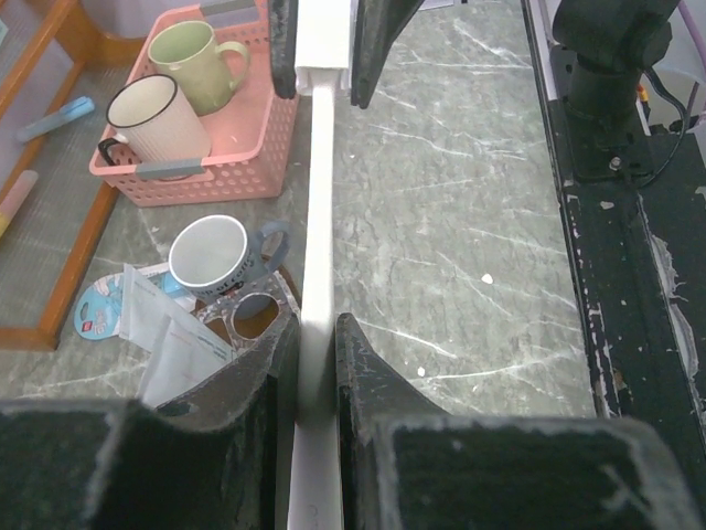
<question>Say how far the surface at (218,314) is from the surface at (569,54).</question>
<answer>approximately 47.9cm</answer>
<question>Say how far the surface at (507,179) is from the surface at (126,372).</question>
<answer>approximately 43.5cm</answer>
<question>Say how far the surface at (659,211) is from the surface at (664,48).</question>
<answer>approximately 13.9cm</answer>
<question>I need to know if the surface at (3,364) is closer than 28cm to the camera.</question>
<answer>no</answer>
